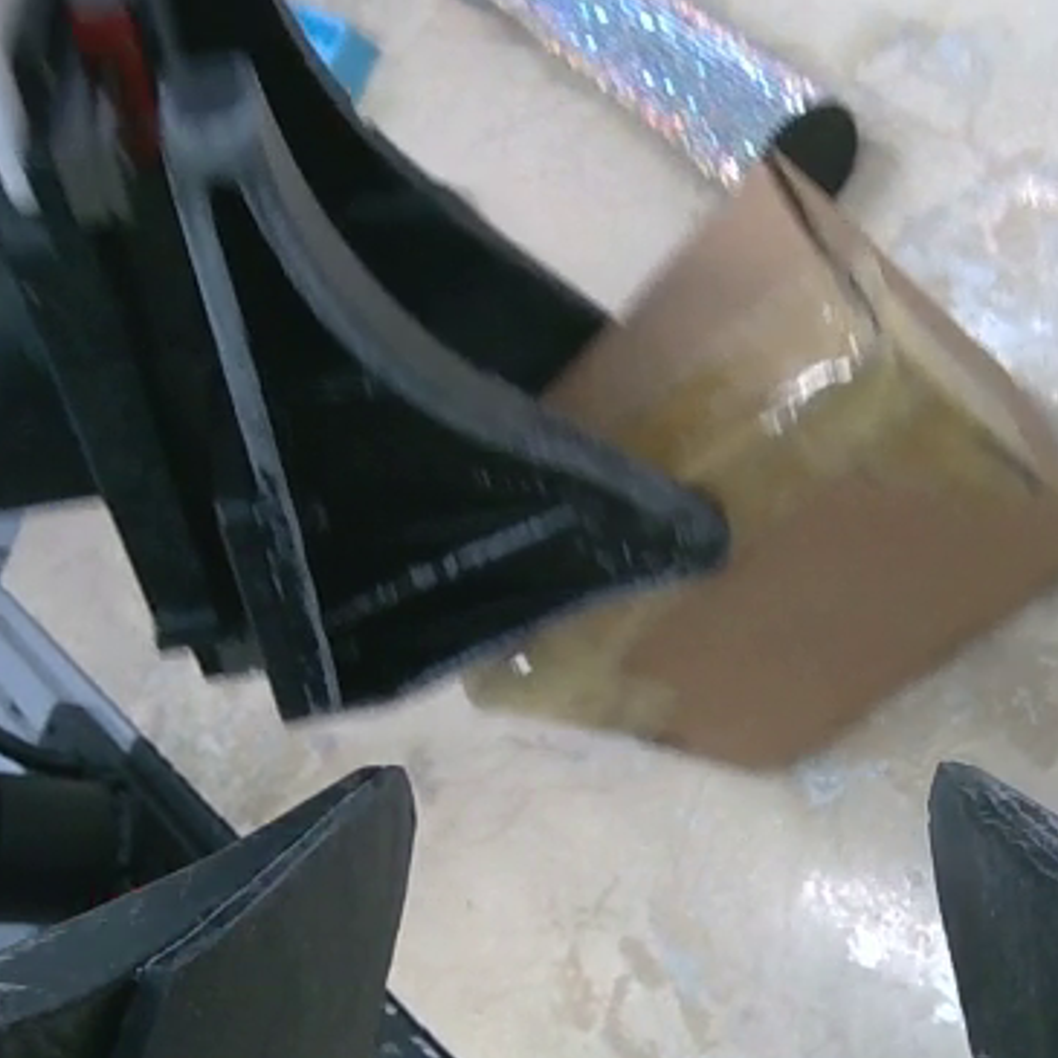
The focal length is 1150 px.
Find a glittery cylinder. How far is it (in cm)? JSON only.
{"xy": [673, 65], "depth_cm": 34.8}
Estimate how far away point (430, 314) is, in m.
0.225
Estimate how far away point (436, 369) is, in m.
0.163
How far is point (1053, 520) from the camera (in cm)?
24.4
